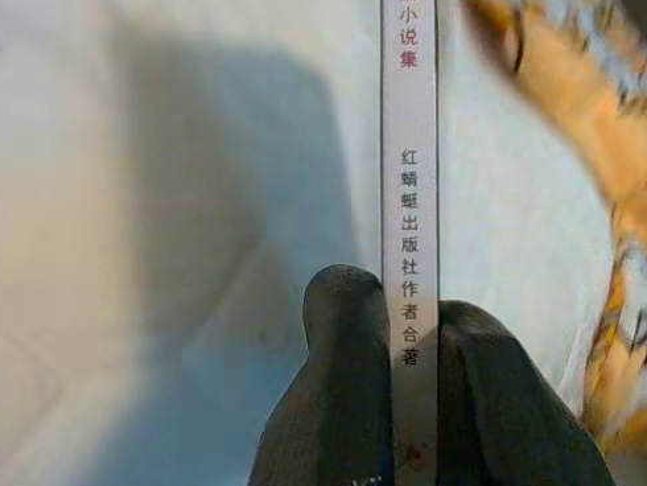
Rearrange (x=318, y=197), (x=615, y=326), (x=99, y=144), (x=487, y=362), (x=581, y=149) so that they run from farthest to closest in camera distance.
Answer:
(x=581, y=149), (x=615, y=326), (x=318, y=197), (x=99, y=144), (x=487, y=362)

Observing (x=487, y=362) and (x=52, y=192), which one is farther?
(x=52, y=192)

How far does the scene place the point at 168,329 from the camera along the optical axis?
0.621 ft

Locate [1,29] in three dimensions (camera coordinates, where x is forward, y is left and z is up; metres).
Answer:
(0.204, 0.116, 0.077)

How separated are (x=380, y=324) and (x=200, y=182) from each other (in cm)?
16.2

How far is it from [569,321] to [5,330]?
36.7 centimetres

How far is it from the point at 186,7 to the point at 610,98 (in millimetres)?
492

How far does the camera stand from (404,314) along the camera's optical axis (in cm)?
8.2

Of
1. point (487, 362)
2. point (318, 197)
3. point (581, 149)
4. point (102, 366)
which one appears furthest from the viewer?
point (581, 149)

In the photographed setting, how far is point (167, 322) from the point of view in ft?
0.624

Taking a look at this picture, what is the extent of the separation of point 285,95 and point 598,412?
1.224ft

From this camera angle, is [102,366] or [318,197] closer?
[102,366]

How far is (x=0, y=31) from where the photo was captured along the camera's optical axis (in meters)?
0.203

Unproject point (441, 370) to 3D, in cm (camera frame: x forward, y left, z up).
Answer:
(8.3, -1.9, -2.0)

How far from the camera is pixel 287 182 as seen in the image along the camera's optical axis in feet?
0.847

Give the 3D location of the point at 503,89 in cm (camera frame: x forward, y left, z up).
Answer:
(49.4, -16.7, 14.2)

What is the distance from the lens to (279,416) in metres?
0.066

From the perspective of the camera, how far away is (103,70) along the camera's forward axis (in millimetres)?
223

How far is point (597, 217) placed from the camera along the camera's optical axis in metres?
0.500

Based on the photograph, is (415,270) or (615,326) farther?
(615,326)

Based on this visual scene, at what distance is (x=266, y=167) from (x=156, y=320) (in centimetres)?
9.6

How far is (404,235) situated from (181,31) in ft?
0.720

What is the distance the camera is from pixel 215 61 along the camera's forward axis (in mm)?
267
